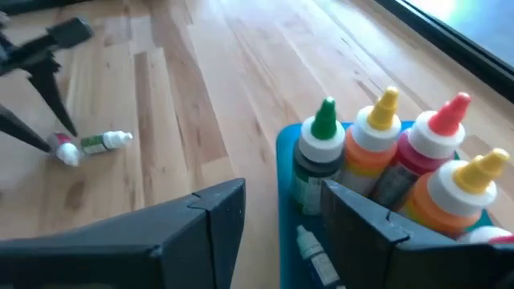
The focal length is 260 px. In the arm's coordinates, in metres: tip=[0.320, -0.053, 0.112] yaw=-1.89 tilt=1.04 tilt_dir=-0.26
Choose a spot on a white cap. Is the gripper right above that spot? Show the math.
White cap: at (309, 245)
Spot straight below the gripper: (290, 267)
Offset right in the picture ≈ 0.015 m
Offset up in the picture ≈ 0.010 m
Picture right, in the arm's axes = (cos(yaw), sin(yaw)) = (cos(-1.89), sin(-1.89)) = (-0.314, -0.949)
Picture up, in the arm's axes = (-sin(yaw), cos(yaw)) = (0.949, -0.314)
Move = offset right × picture right + offset up × picture up = 0.015 × (-0.314, -0.949) + 0.010 × (0.949, -0.314) = (0.005, -0.017) m
Goal = tip + move = (0.320, -0.053) + (0.005, -0.017) = (0.325, -0.070) m
Distance to move = √(0.005² + (-0.017)²) = 0.018 m
Lined up (within 0.02 m)? 0.018 < 0.02, so yes
